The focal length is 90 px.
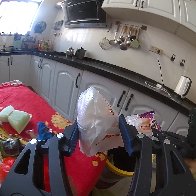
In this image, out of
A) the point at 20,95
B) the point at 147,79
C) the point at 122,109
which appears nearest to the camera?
the point at 20,95

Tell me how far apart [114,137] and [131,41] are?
3.715ft

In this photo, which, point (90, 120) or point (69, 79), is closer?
point (90, 120)

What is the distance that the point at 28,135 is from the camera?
0.664 ft

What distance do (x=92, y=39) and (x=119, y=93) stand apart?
105.0cm

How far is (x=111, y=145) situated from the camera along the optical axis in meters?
0.11

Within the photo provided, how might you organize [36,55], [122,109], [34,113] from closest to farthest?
[34,113] < [122,109] < [36,55]

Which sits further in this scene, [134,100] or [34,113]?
[134,100]

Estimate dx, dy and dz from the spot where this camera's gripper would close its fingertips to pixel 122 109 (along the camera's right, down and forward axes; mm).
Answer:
(171, 53, 516)

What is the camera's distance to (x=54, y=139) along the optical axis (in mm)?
69

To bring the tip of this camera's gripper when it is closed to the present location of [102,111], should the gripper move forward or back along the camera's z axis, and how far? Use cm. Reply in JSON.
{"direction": "back", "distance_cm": 2.8}

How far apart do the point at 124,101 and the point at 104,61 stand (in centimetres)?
79.3

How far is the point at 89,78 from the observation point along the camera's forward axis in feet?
2.37

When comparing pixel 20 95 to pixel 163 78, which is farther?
pixel 163 78

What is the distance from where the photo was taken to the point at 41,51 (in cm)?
109.8

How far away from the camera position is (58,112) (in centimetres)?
105.8

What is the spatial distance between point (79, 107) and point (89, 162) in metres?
0.19

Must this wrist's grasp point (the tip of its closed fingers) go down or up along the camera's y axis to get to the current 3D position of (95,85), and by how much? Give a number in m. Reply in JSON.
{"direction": "up", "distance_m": 0.132}

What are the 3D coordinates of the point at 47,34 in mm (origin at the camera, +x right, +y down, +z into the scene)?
(-1193, -1494, 1563)

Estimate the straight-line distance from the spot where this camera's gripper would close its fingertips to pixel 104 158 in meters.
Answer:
0.19

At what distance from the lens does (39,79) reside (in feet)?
3.78

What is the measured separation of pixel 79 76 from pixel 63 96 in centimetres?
31.1

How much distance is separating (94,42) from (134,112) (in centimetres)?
113.1

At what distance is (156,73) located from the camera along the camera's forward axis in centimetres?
90.6

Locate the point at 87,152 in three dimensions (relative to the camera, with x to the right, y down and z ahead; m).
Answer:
(-0.013, 0.067, 0.100)

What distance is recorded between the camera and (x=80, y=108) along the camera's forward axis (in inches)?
4.26

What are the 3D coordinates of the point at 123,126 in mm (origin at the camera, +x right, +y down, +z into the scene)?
(27, 30, 95)
